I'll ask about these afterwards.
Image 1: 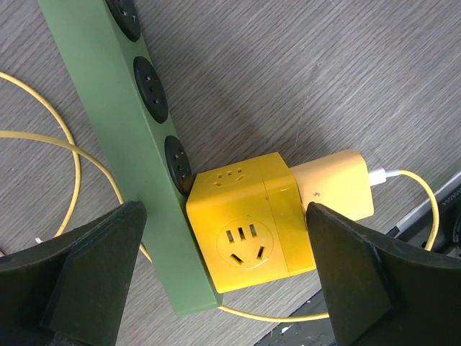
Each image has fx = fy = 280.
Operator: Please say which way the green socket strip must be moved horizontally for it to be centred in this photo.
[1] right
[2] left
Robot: [1] right
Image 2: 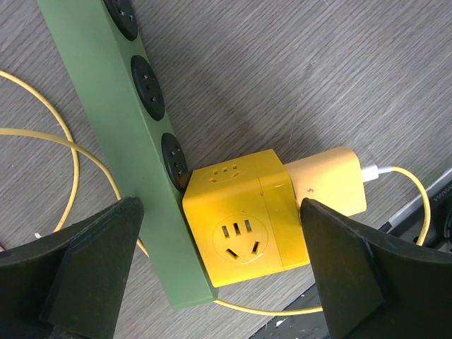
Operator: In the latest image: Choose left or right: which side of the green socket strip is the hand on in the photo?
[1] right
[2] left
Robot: [1] right
